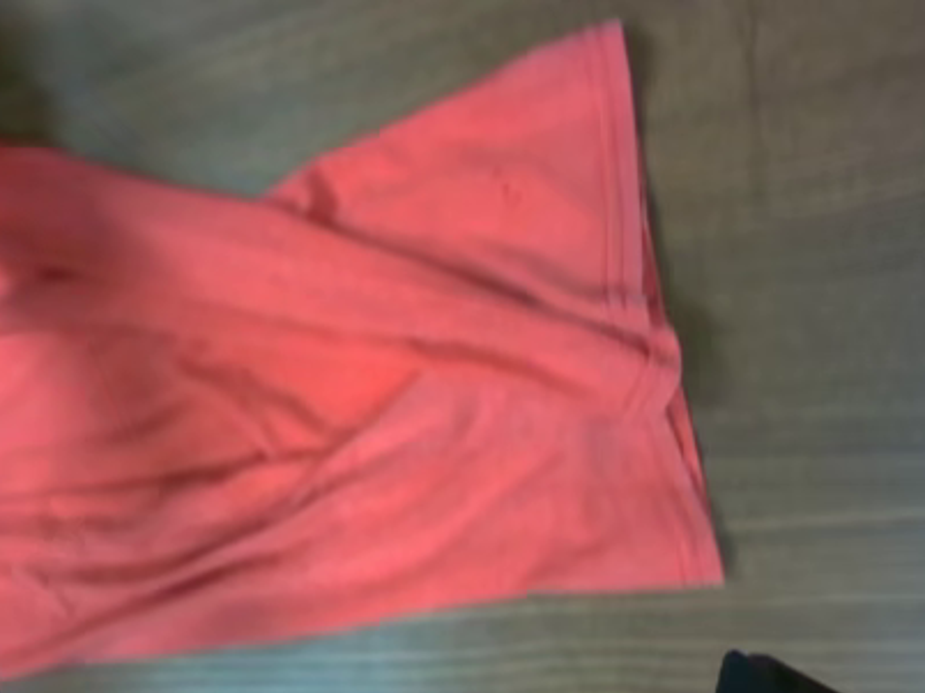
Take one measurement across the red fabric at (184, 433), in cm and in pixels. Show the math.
True size ~ 25.3 cm
Opposite edges: (151, 181), (212, 646)
Size in pixels = sqrt((212 - 151)**2 + (646 - 181)**2) = 469 px
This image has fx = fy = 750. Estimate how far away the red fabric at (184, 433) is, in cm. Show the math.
Depth = focal length * true size / size in pixels = 750 * 25.3 / 469 = 40.5 cm
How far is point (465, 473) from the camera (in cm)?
34.8
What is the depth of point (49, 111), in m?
0.43
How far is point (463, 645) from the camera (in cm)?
35.2
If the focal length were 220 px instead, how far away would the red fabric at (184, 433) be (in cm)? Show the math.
Depth = focal length * true size / size in pixels = 220 * 25.3 / 469 = 11.9 cm
